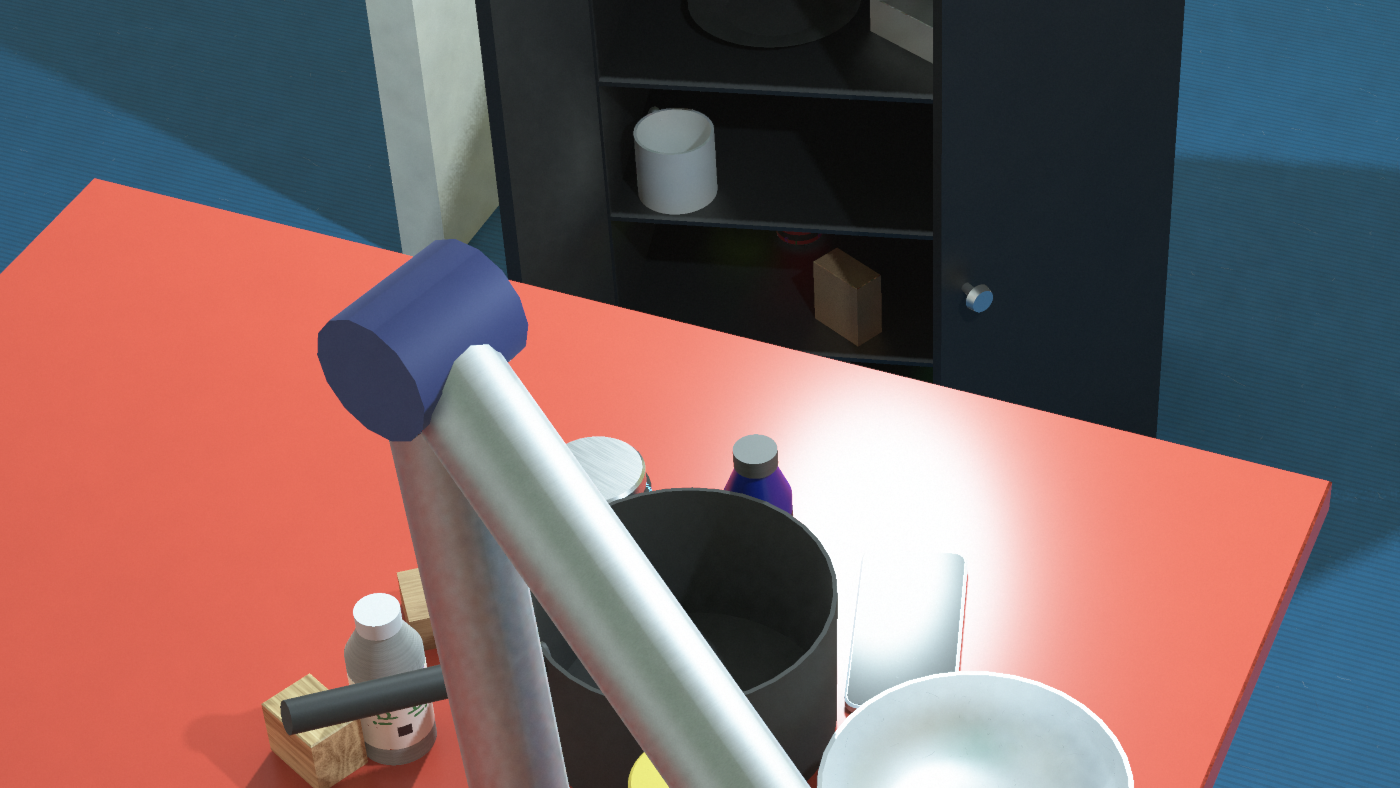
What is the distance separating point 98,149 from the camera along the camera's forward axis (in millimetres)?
3858

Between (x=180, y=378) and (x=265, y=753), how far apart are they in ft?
1.331

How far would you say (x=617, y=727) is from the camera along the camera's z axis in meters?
1.835

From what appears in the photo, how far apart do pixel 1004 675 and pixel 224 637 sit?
54.3cm

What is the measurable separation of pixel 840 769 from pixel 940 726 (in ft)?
0.267

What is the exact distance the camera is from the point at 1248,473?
2.113 metres

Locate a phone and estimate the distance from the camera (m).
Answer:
(905,620), 2.007 m

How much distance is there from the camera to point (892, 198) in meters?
3.110

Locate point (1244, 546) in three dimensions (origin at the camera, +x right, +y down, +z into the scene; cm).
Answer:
(37.9, 10.6, 205.6)

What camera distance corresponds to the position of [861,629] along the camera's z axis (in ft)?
6.569

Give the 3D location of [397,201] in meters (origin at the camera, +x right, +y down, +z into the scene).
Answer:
(-0.367, -0.234, 3.586)

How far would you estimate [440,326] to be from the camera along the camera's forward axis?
127.6cm

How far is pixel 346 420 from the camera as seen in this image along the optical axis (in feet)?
7.244

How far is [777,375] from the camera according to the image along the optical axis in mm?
2222

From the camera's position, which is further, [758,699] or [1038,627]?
[1038,627]

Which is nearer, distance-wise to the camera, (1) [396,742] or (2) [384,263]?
(1) [396,742]

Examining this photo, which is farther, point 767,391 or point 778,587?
point 767,391

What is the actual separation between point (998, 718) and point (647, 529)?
267mm
